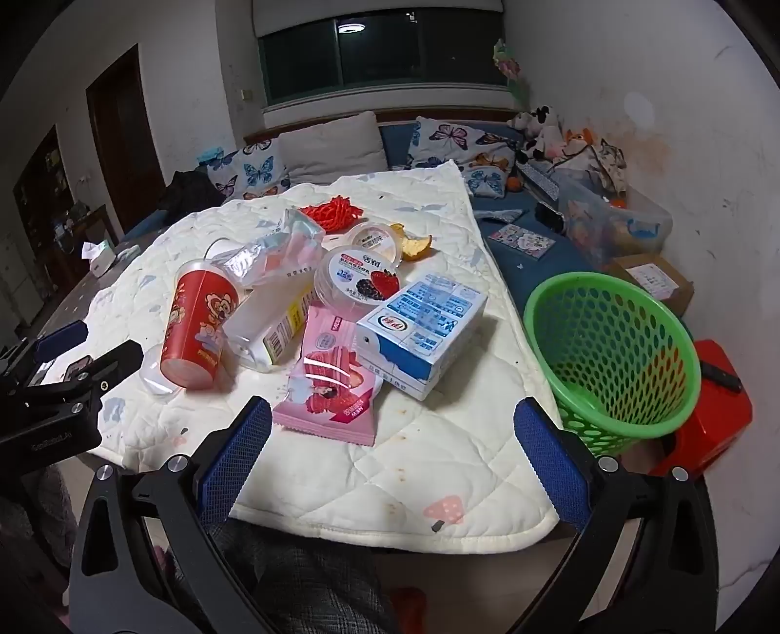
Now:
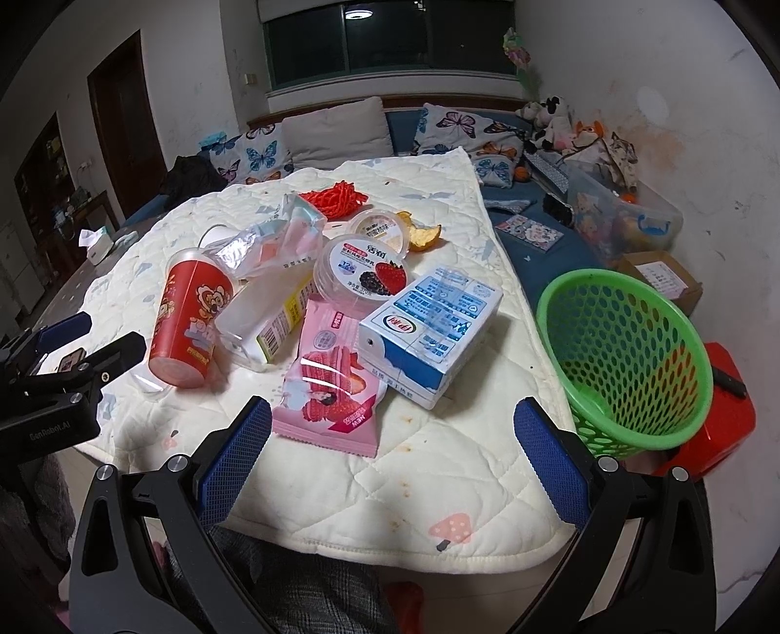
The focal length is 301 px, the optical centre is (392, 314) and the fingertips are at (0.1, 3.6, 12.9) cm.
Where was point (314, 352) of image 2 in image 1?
[315, 352]
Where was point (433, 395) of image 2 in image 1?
[424, 386]
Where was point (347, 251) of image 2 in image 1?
[345, 261]
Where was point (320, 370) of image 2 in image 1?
[322, 368]
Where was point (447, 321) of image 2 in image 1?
[436, 320]
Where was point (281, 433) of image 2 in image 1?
[286, 425]
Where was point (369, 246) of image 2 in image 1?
[364, 256]
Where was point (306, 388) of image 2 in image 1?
[309, 384]
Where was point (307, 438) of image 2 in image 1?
[310, 429]
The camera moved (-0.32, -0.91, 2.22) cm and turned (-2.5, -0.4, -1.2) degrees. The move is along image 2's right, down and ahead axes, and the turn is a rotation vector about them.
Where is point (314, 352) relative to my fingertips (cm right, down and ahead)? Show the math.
Same point in image 1: (315, 352)
Lens distortion: small
Corrected for the turn = (315, 352) rotated by (2.5, 0.4, 1.2) degrees = (317, 337)
Shift in y = 337 − 352 = -15 px
Pixels from centre = 337 − 314 = 23 px
Depth = (focal length × move down − pixels from centre × move ahead) ÷ shift = (301 × (-0.91) − 23 × 2.22) ÷ (-15) = (-273.91 − 51.06) ÷ (-15) = -324.97 ÷ (-15) = 21.7 cm
Right of the camera ≈ -5.8 cm
Down from the camera ≈ 2.8 cm
Offset = (right, down, depth) − fingertips = (-5.8, 2.8, 21.7) − (0.1, 3.6, 12.9) = (-5.9, -0.8, 8.8) cm
Is that point where the fingertips would close? no
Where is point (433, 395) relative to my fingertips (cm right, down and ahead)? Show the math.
Same point in image 1: (424, 386)
Lens distortion: small
Corrected for the turn = (424, 386) rotated by (2.5, 0.4, 1.2) degrees = (424, 373)
Shift in y = 373 − 395 = -22 px
Pixels from centre = 373 − 314 = 59 px
Depth = (focal length × move down − pixels from centre × move ahead) ÷ shift = (301 × (-0.91) − 59 × 2.22) ÷ (-22) = (-273.91 − 130.98) ÷ (-22) = -404.89 ÷ (-22) = 18.4 cm
Right of the camera ≈ 2.6 cm
Down from the camera ≈ 5.1 cm
Offset = (right, down, depth) − fingertips = (2.6, 5.1, 18.4) − (0.1, 3.6, 12.9) = (2.5, 1.5, 5.5) cm
Is that point where the fingertips would close? no
